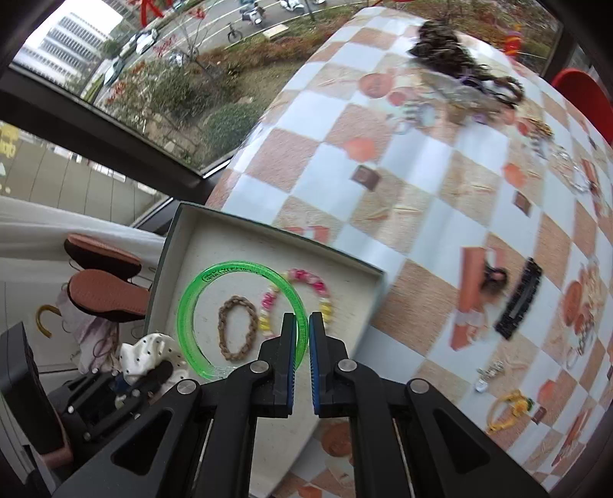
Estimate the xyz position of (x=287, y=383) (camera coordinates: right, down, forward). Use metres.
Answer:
(-0.004, 0.039, 0.069)

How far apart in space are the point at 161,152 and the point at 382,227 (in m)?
0.660

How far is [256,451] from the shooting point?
0.203 meters

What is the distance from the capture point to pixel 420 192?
0.637 feet

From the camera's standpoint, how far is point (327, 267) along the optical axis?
0.681ft

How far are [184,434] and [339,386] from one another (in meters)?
0.051

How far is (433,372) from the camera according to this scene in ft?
0.564

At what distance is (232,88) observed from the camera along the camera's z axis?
5.272ft

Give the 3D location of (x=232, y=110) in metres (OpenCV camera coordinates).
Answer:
(-0.552, -1.231, 1.570)

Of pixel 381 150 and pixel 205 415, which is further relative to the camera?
pixel 381 150

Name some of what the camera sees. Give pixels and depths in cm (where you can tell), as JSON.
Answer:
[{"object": "black hair clip", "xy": [517, 299]}, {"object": "checkered tablecloth", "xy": [383, 153], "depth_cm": 20.7}, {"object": "green translucent bangle", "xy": [199, 307]}]

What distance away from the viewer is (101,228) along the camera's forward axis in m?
0.493

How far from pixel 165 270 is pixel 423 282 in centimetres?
26.2

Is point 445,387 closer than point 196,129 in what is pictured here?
Yes

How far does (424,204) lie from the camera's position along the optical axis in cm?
19.2

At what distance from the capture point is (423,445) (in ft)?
0.131

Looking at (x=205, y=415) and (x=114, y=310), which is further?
(x=114, y=310)

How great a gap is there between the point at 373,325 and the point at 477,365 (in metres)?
0.115
